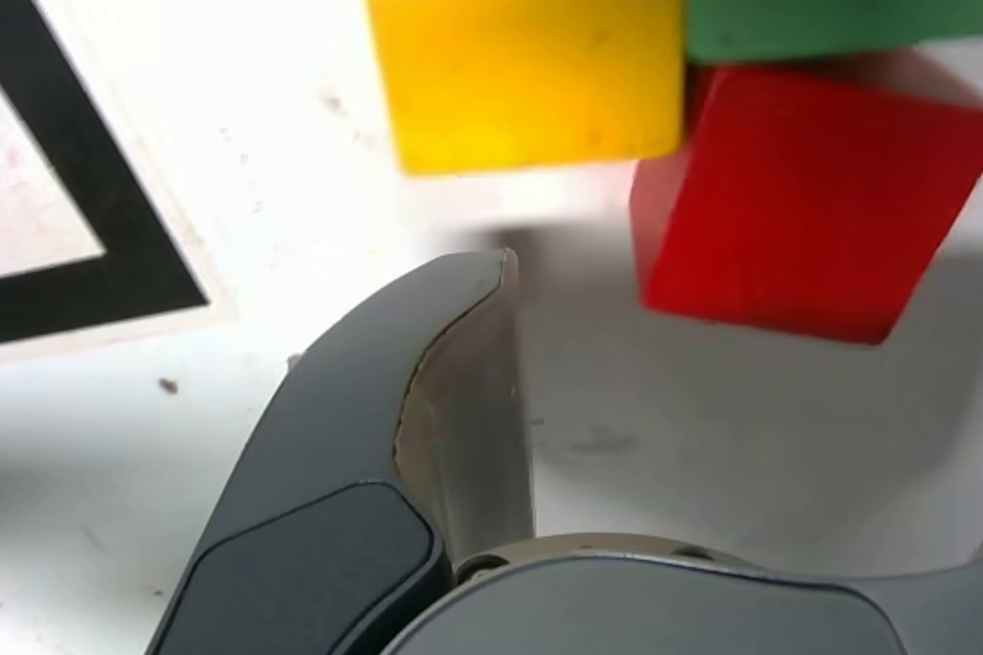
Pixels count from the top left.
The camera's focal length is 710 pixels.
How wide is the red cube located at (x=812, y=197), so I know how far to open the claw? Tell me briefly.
I'd put it at 1.5 inches.

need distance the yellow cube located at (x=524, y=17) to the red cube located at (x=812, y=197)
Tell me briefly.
~1.8 inches

